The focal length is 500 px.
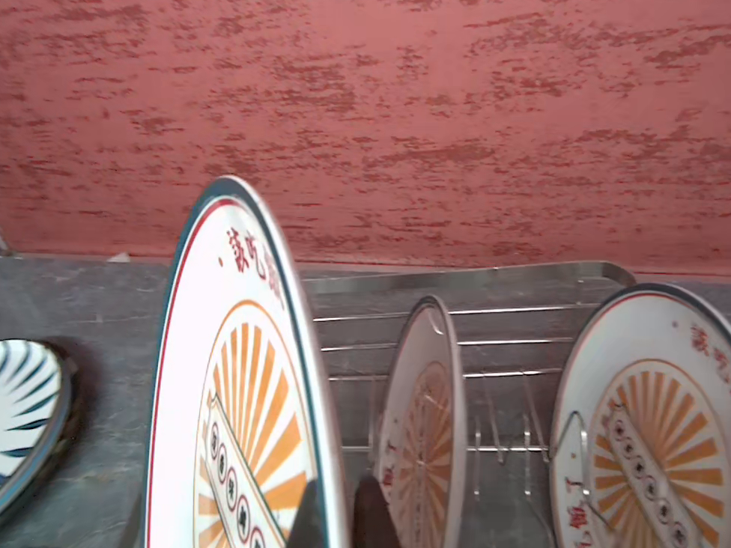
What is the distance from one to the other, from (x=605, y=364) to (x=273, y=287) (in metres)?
0.268

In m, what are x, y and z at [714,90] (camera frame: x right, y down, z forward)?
(0.277, -0.139, 0.410)

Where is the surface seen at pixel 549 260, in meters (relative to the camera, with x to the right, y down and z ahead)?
(0.193, -0.016, 0.550)

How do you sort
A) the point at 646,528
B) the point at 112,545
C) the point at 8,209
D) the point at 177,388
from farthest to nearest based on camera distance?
the point at 8,209
the point at 112,545
the point at 646,528
the point at 177,388

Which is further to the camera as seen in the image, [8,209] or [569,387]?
[8,209]

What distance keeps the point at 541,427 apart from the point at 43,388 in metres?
0.437

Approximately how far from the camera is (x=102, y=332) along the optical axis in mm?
554

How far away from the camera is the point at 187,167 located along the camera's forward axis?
0.560 m

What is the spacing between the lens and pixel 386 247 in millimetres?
580

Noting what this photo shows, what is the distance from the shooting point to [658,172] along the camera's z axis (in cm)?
46.3

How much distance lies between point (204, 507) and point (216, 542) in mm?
15

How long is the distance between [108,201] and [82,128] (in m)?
0.098

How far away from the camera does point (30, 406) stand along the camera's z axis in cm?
45.0

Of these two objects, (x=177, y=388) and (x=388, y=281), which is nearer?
(x=177, y=388)

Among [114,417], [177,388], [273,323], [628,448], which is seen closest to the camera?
[273,323]

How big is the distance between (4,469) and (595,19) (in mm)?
580

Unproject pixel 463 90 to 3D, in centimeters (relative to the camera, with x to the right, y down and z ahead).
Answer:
(8.6, -15.4, 44.4)

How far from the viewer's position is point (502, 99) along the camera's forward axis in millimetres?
443

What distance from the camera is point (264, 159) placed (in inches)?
21.00

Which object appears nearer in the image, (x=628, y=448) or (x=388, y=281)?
(x=628, y=448)

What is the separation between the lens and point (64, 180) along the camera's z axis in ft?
2.017

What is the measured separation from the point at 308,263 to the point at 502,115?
27.3 cm

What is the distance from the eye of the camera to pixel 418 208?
0.536 m
